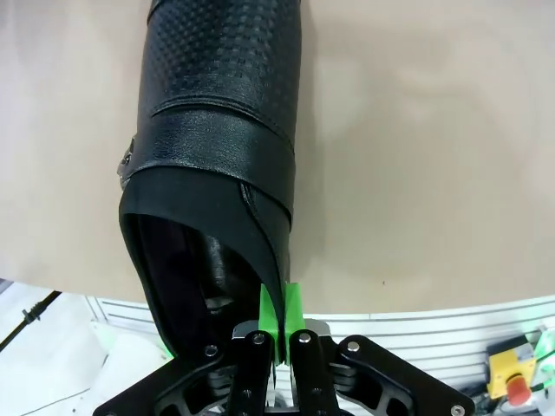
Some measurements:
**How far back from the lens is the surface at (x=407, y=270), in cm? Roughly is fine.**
Estimated at 20 cm.

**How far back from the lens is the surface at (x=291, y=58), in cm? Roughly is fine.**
Estimated at 12 cm.

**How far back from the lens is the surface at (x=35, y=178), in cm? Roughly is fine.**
Estimated at 24 cm.

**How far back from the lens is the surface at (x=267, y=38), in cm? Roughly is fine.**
Estimated at 11 cm.

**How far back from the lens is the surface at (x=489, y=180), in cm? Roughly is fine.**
Estimated at 16 cm.

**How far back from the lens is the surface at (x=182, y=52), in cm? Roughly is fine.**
Estimated at 11 cm.

